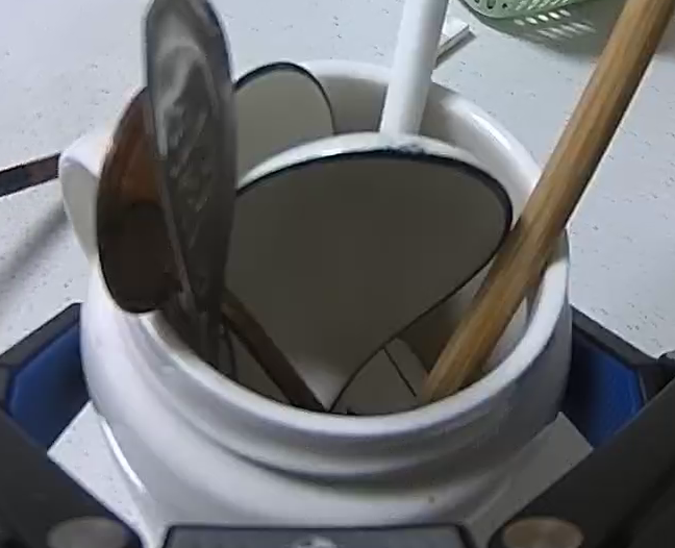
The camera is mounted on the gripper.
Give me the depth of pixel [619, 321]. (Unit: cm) 25.2 cm
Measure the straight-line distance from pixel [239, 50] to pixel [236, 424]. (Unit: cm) 25.1 cm
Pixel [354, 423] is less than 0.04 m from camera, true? no
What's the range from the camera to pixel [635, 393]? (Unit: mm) 97 mm
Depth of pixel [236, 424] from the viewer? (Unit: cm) 8.4 cm
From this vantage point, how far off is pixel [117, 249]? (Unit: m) 0.079 m
